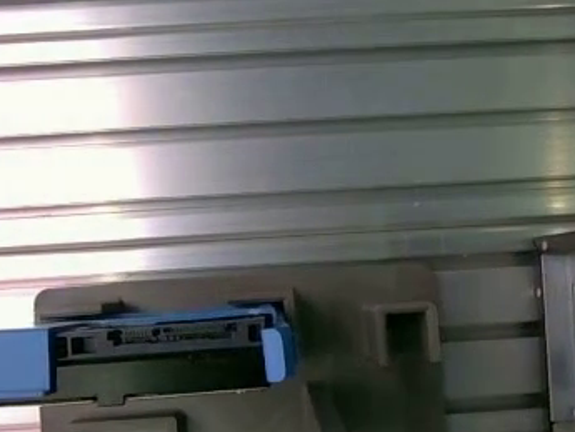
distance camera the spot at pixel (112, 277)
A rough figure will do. Approx. 0.36m
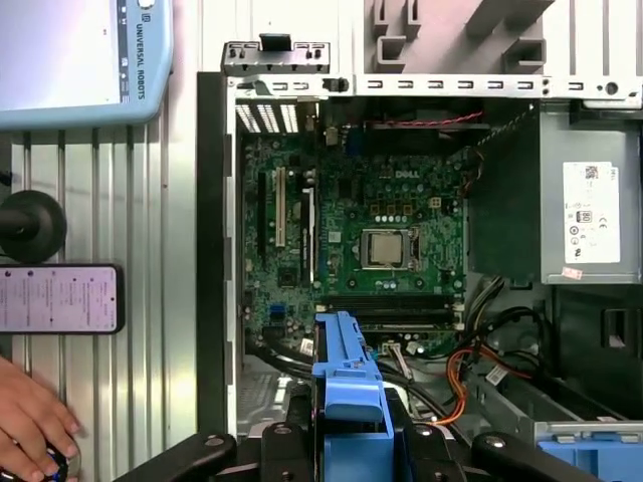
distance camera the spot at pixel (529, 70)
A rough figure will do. Approx. 0.43m
